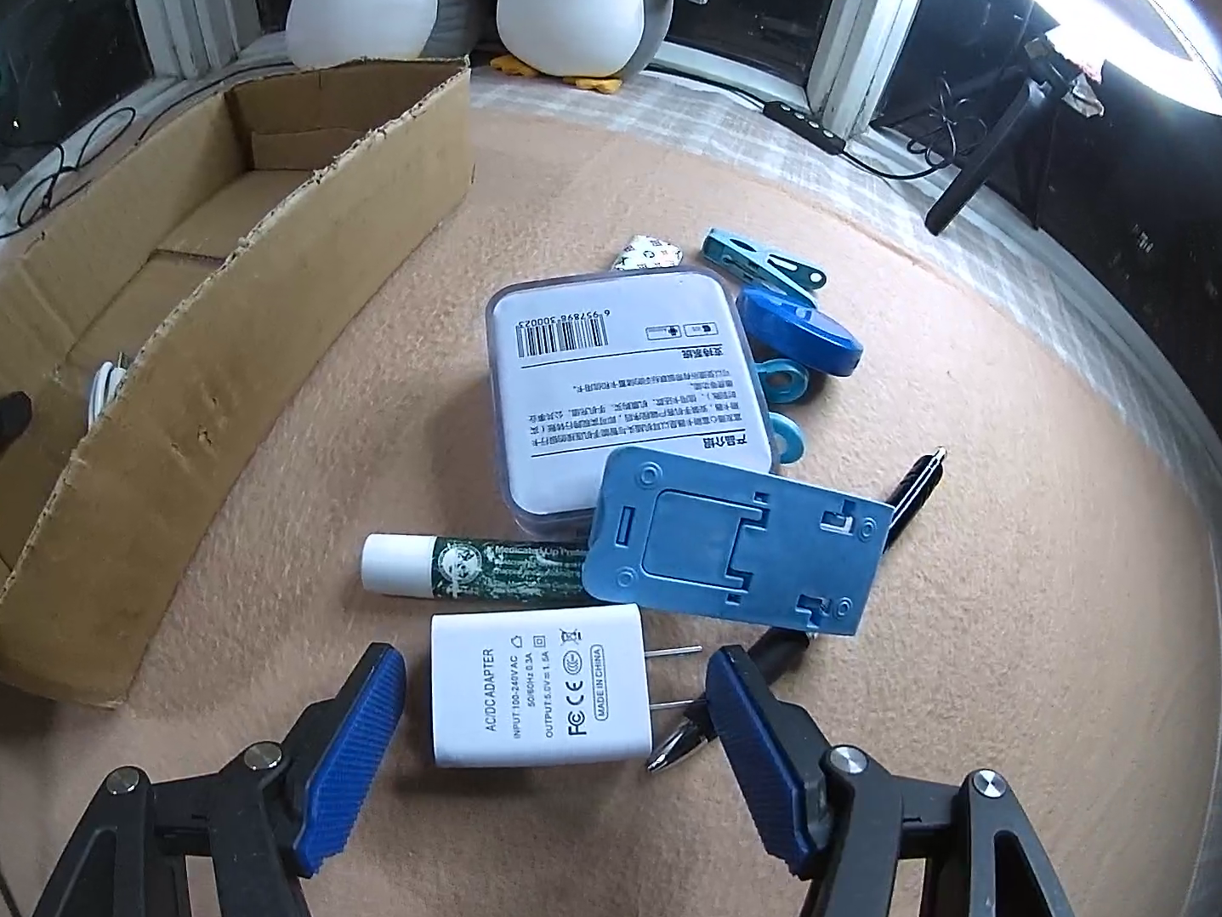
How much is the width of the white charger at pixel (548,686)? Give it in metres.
About 0.046 m across.

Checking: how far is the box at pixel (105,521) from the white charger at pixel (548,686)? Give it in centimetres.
Somewhere around 10.7 cm.

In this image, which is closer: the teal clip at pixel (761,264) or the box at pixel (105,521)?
The box, by the look of it.

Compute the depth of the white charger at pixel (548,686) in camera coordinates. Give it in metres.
I'd say 0.106 m.

